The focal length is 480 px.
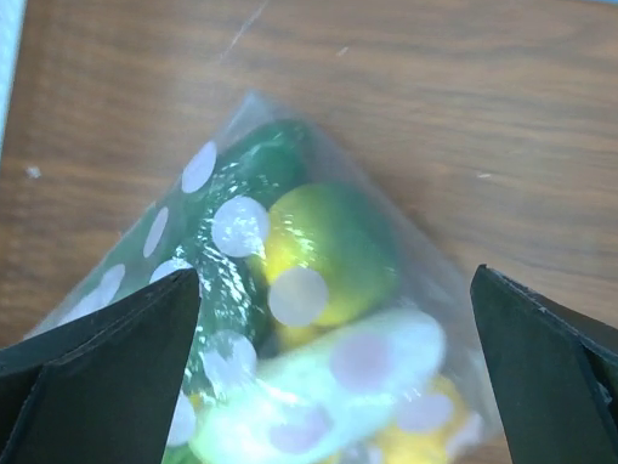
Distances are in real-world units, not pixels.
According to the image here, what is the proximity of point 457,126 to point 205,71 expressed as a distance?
14.8 cm

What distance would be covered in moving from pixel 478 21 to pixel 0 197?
0.31 meters

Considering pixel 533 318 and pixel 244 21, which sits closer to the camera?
pixel 533 318

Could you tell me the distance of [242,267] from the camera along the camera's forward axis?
20.7 centimetres

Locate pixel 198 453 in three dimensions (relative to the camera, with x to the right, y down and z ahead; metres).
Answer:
(-0.048, 0.097, 0.214)

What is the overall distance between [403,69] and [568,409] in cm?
21.5

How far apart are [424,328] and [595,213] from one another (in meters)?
0.13

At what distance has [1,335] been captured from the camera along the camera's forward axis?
0.33 m

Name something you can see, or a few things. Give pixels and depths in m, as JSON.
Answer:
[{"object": "fake food", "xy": [323, 237], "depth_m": 0.210}]

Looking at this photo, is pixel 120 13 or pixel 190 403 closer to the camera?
pixel 190 403

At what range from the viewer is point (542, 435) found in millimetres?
97

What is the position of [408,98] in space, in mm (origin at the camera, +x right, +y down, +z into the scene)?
(56, -75, 263)

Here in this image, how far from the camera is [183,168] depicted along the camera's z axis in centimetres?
29.1

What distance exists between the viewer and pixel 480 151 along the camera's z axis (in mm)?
262

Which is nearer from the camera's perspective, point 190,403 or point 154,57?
point 190,403

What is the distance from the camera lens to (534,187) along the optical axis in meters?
0.26

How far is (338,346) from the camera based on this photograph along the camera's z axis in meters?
0.21

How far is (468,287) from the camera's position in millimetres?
275
